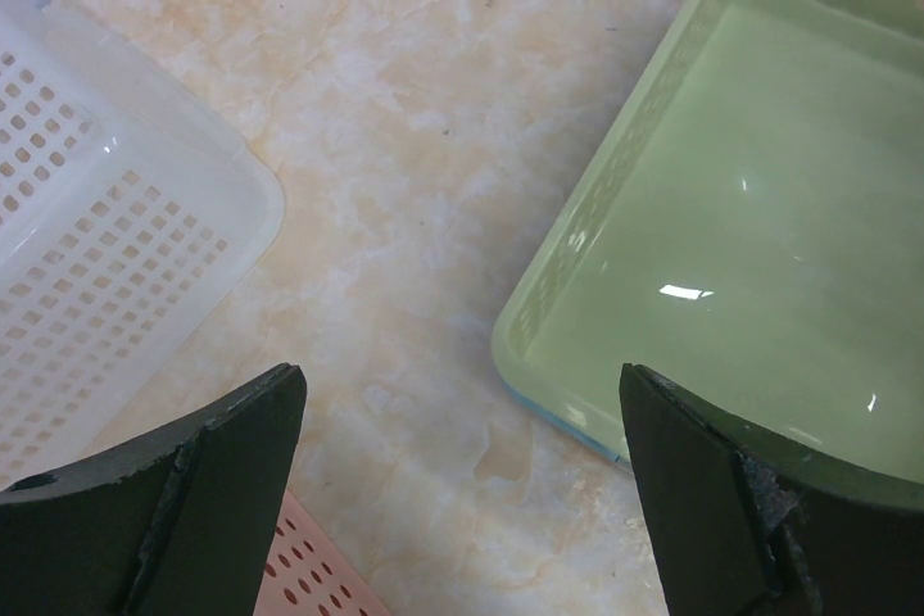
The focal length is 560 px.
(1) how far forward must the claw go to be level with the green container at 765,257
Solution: The green container at 765,257 is 14.7 cm ahead.
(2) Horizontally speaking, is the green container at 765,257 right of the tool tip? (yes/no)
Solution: Yes.
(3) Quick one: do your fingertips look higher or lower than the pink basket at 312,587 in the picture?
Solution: In the picture, the fingertips appear higher than the pink basket at 312,587.
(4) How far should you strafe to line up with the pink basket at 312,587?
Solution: Approximately 6.9 cm to the left.
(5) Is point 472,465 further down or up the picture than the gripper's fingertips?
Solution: In the picture, point 472,465 appears further down.
